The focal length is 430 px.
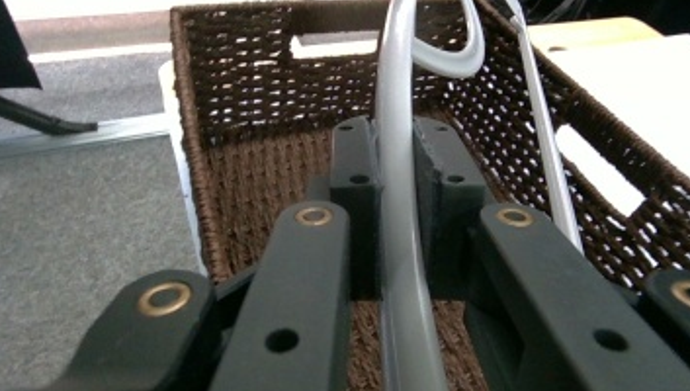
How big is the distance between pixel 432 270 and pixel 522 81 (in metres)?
0.296

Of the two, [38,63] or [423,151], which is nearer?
[423,151]

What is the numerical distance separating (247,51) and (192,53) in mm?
41

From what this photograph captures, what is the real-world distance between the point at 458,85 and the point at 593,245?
0.198 meters

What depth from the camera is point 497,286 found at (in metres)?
0.071

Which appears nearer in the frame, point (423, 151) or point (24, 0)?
point (423, 151)

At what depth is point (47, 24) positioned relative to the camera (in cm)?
140.5

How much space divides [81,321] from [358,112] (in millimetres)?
783

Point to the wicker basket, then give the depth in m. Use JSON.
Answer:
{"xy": [245, 85], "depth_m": 0.354}

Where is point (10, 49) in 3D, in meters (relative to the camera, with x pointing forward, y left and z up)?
(1.043, 0.795, 0.347)

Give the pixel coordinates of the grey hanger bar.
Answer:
(401,253)

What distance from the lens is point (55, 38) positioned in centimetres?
143.8

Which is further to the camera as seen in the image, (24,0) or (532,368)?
(24,0)

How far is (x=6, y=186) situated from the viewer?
1.062m

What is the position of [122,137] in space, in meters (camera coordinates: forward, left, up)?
(1.223, 0.627, 0.163)

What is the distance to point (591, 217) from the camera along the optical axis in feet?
0.975

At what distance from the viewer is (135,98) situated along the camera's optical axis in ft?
4.395

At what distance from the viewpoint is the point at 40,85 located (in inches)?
44.27

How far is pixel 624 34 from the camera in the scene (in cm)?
66.7
